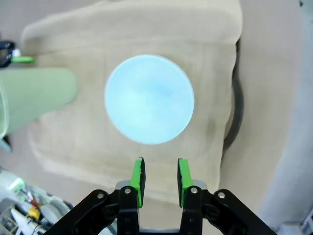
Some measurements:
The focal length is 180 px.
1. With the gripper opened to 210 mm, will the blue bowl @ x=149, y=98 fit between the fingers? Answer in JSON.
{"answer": true}
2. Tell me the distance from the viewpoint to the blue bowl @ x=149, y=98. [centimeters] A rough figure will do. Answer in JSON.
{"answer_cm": 22}
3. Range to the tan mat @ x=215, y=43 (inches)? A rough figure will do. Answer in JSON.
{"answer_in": 9}
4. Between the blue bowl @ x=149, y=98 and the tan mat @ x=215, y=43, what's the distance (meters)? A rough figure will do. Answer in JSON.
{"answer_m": 0.12}
